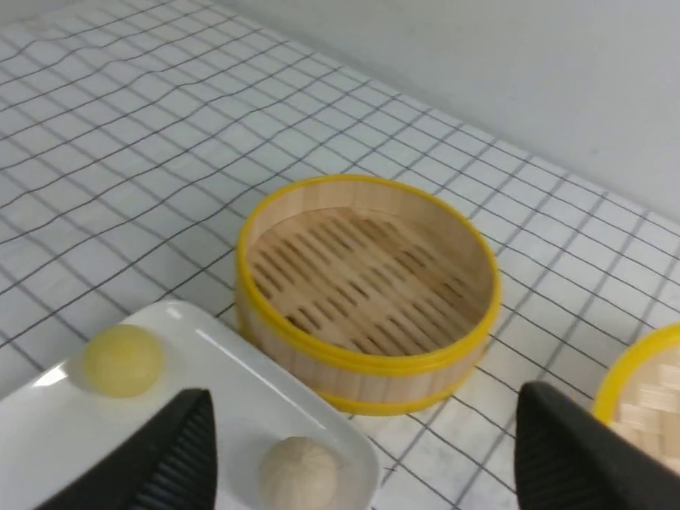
### Need the farther of the spot at pixel (548,274) and the spot at pixel (161,329) from the camera.
The spot at pixel (548,274)

### Depth to the spot at pixel (178,291), please. (in centimetres)
57.2 centimetres

### What's the range from the camera to the spot at pixel (49,324) (centimetres)?
52.7 centimetres

### Guess how far the spot at pixel (263,280) is from the lens. (in centimetres)
55.4 centimetres

### What's the depth of the spot at pixel (262,23) in this frame (centimetres)?
100.1 centimetres

